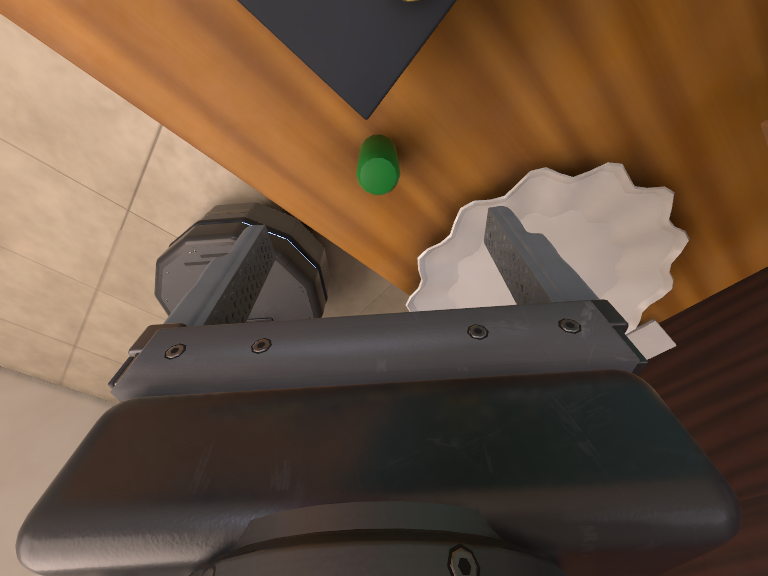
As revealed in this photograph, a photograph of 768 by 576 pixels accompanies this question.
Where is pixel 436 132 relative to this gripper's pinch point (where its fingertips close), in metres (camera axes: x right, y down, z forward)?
(0.046, -0.098, 0.093)

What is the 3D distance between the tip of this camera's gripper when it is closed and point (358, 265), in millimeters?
1068

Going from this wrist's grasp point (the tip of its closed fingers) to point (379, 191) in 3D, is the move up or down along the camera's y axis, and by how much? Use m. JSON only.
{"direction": "up", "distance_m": 0.042}

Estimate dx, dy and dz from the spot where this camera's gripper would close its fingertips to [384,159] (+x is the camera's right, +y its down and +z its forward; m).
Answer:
(0.004, -0.060, 0.053)

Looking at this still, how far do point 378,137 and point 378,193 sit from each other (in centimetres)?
5.3

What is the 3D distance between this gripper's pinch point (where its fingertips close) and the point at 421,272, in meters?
0.16

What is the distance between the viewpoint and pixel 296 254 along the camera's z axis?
3.117ft

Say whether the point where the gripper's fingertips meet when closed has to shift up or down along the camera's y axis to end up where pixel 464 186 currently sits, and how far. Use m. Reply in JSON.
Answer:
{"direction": "up", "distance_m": 0.063}

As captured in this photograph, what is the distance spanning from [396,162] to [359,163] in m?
0.03

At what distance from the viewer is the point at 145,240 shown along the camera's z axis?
44.91 inches

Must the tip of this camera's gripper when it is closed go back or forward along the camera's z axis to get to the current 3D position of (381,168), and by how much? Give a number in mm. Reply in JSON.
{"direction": "forward", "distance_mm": 55}

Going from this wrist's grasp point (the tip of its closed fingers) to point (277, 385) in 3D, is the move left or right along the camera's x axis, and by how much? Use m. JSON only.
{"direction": "left", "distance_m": 0.019}

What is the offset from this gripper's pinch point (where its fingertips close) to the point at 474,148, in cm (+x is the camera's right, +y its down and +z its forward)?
(7.9, -8.9, 10.1)

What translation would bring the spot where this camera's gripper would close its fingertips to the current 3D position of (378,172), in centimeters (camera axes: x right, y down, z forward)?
(0.0, -5.2, 5.7)

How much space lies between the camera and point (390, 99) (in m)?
0.24

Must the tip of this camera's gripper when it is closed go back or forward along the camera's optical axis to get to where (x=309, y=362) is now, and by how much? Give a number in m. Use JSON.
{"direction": "back", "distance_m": 0.093}

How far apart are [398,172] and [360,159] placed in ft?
0.09

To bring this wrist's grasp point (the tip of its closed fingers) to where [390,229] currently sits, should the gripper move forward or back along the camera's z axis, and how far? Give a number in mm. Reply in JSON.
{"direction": "forward", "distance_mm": 147}

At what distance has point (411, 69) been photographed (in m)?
0.23

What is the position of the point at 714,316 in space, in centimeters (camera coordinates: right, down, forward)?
(83.8, 7.2, 79.4)
